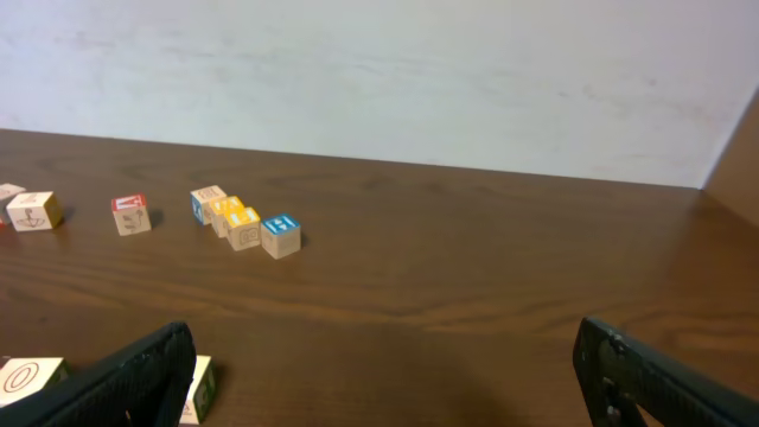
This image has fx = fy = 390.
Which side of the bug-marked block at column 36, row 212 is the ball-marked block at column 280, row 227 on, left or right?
Right.
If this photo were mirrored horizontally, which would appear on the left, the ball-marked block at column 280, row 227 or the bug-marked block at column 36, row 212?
The ball-marked block.
